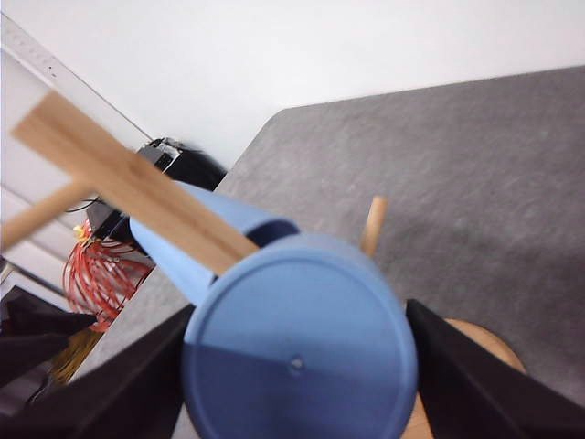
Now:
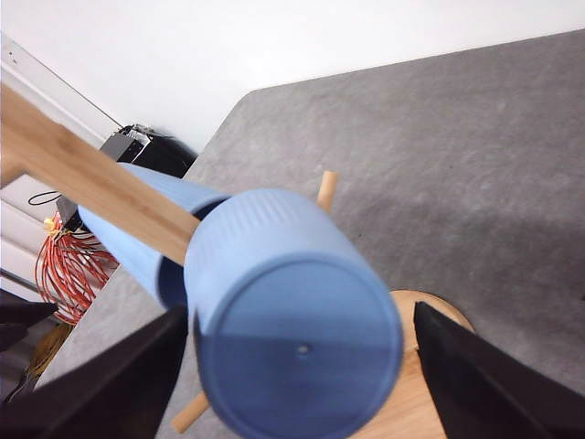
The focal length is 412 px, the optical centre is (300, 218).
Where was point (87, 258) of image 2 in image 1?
[113, 265]
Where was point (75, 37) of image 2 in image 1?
[113, 53]
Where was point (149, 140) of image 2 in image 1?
[178, 153]
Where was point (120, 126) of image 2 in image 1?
[150, 139]
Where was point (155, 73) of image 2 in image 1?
[189, 90]
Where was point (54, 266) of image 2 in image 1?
[81, 273]
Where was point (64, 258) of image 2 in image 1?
[91, 265]
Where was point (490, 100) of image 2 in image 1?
[533, 126]
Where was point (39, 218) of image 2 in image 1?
[69, 225]
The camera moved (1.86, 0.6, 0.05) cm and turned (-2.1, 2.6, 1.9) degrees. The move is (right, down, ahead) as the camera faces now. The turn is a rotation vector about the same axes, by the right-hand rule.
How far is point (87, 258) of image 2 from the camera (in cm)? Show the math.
Match in image 1: (113, 265)
Lens distortion: small
With the camera's turn undone = (113, 265) rotated by (2.1, -2.6, -1.9) degrees = (92, 257)
Disparity in x = 92 − 87 = 5 px, too small to triangulate
Depth ≈ 179.4 cm
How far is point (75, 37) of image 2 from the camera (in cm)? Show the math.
Match in image 1: (113, 53)
Lens distortion: small
With the camera's turn undone = (113, 53) rotated by (2.1, -2.6, -1.9) degrees = (81, 38)
Disparity in x = 81 − 75 = 6 px, too small to triangulate
Depth ≈ 122.7 cm
